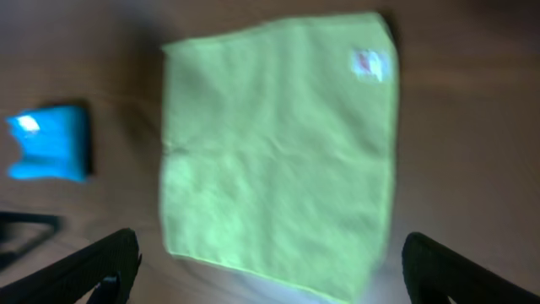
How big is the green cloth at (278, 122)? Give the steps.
True size ~ 30.6 cm
Edges: (275, 280), (281, 20)
Size in pixels = sqrt((281 - 275)**2 + (280 - 20)**2) = 260 px
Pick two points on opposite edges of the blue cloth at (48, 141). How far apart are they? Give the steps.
True size ~ 11.3 cm
Edges: (48, 108), (48, 176)
Size in pixels = 176 - 108 = 68 px
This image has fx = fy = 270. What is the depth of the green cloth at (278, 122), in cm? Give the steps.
Depth = focal length * true size / size in pixels = 270 * 30.6 / 260 = 31.8 cm
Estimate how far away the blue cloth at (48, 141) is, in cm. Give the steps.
Depth = focal length * true size / size in pixels = 270 * 11.3 / 68 = 44.9 cm
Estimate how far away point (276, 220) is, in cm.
32.8
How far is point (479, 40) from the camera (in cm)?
23.9
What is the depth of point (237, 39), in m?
0.33
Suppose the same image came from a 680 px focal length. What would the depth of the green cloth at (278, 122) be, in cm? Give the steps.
Depth = focal length * true size / size in pixels = 680 * 30.6 / 260 = 80.0 cm
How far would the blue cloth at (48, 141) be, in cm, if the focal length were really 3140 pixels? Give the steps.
Depth = focal length * true size / size in pixels = 3140 * 11.3 / 68 = 521.8 cm
